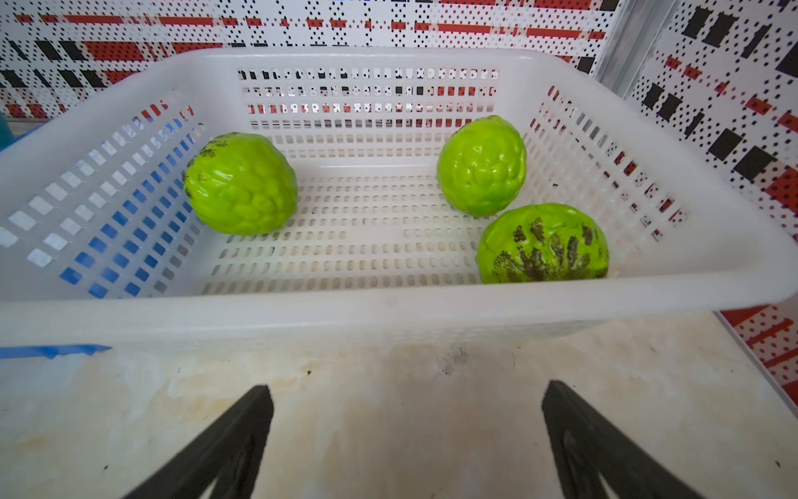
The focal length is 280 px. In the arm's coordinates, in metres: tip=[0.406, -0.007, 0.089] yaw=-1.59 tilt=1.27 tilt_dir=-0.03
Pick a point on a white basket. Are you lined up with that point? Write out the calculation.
White basket: pixel (387, 319)
Where the gripper would land if lowered vertically: (399, 459)
Gap right in the picture ≈ -0.006 m
Gap up in the picture ≈ 0.017 m
Picture right, in the arm's axes = (cos(yaw), sin(yaw)) = (cos(-1.59), sin(-1.59)) = (-0.019, -1.000)
Picture up, in the arm's axes = (-sin(yaw), cos(yaw)) = (1.000, -0.019)
Move = gap right × picture right + gap up × picture up = -0.006 × (-0.019, -1.000) + 0.017 × (1.000, -0.019) = (0.017, 0.006) m
New position = tip + move = (0.406, -0.007) + (0.017, 0.006) = (0.423, -0.001) m
Distance to move = √(0.017² + 0.006²) = 0.018 m
Lined up (within 0.02 m)? 0.018 < 0.02, so yes
